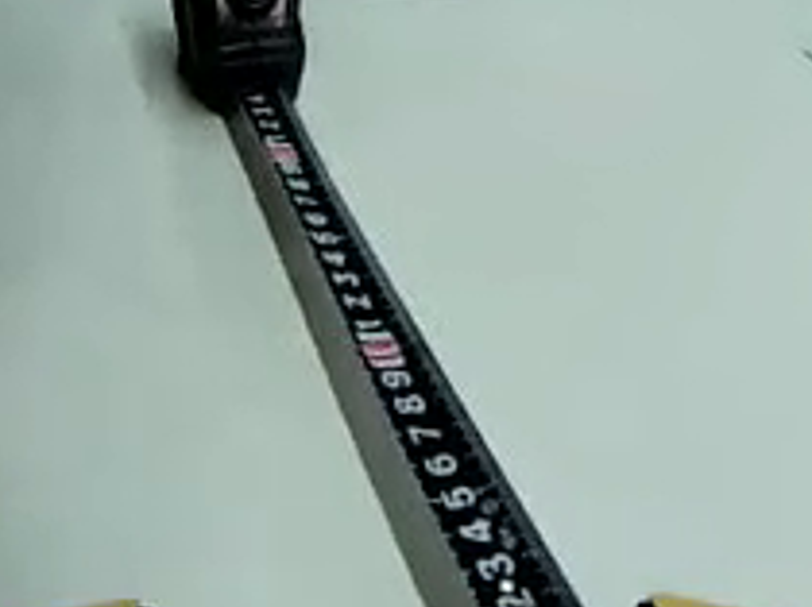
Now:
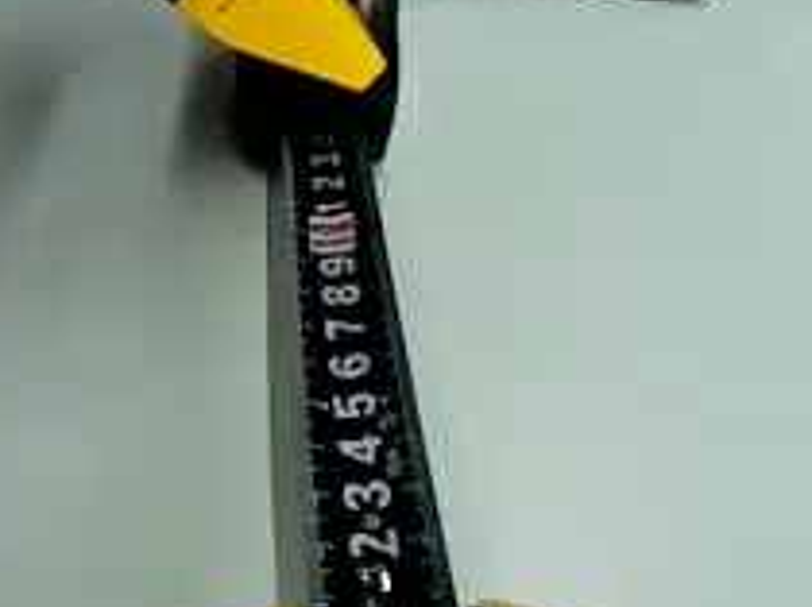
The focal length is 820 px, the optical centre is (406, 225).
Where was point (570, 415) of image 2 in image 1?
[442, 214]
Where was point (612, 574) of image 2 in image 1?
[489, 289]
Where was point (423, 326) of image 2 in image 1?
[337, 179]
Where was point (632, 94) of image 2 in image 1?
[445, 38]
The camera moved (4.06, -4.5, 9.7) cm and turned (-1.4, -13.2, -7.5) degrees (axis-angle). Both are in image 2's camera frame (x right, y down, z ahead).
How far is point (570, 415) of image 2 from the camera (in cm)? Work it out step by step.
In image 1: (442, 214)
Lens distortion: small
Without the rotation = (442, 214) rotated by (1.4, 13.2, 7.5) degrees = (639, 211)
Shift in y = 211 - 415 = -204 px
Pixels from centre = 211 - 225 = -14 px
Depth = (focal length · move down - pixels from centre · move ahead) / shift = (820 · (-4.5) - (-14) · 9.7) / (-204) = (-3690 - (-135.8)) / (-204) = -3554.2 / (-204) = 17.4 cm
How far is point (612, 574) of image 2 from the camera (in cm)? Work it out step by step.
In image 1: (489, 289)
Lens distortion: too large to triangulate
Depth ≈ 14.0 cm
